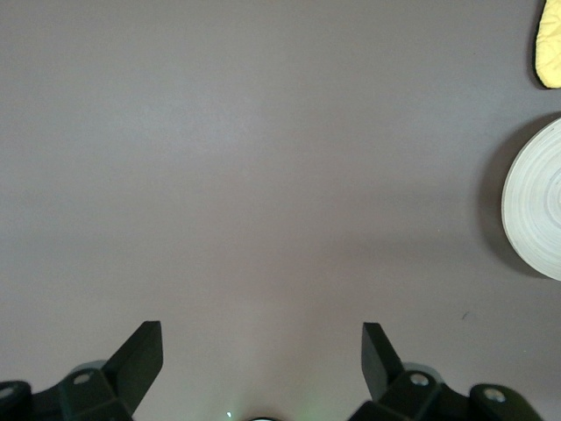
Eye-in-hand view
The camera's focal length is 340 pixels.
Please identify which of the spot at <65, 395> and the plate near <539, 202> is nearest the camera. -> the spot at <65, 395>
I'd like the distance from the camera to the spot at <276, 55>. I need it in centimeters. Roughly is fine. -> 58 cm
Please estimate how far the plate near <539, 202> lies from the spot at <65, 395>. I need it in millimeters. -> 703 mm
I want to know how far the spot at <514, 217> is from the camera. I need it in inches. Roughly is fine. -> 23 in
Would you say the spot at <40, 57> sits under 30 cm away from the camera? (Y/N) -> N
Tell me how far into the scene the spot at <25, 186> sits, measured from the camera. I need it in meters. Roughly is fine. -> 0.64 m
